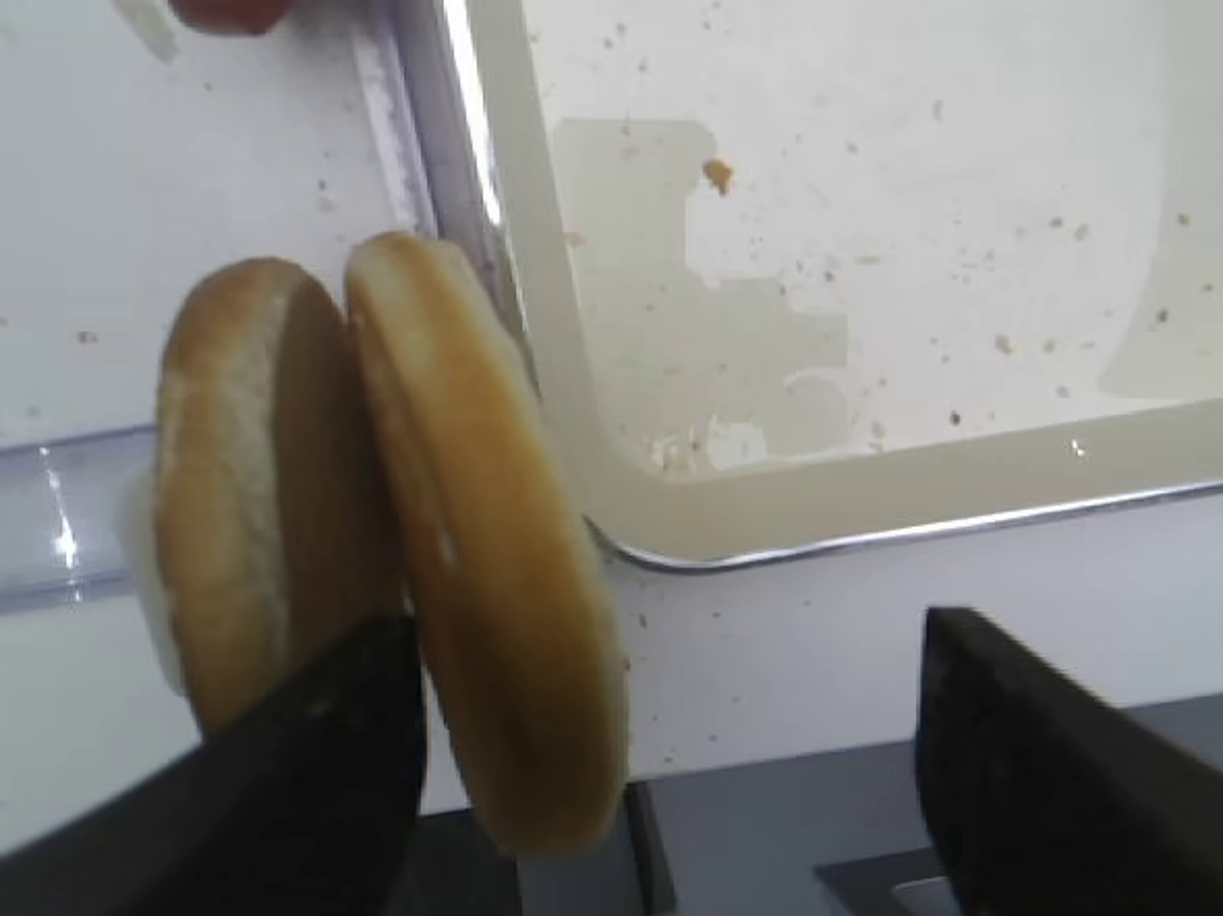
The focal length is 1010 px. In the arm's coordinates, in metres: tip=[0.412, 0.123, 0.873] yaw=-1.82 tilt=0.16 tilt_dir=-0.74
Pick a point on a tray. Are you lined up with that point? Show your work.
Tray: pixel (871, 531)
Spot straight below the gripper: (634, 494)
Gap right in the picture ≈ 0.044 m
Gap up in the picture ≈ -0.004 m
Picture right, in the arm's axes = (cos(yaw), sin(yaw)) = (cos(-1.82), sin(-1.82)) = (-0.247, -0.969)
Picture up, in the arm's axes = (-sin(yaw), cos(yaw)) = (0.969, -0.247)
Move = gap right × picture right + gap up × picture up = 0.044 × (-0.247, -0.969) + (-0.004) × (0.969, -0.247) = (-0.015, -0.042) m
Target = tip + move = (0.412, 0.123) + (-0.015, -0.042) = (0.397, 0.081) m
Distance to move = √((-0.015)² + (-0.042)²) = 0.045 m
Lined up (within 0.02 m)? 0.045 ≥ 0.02, so no
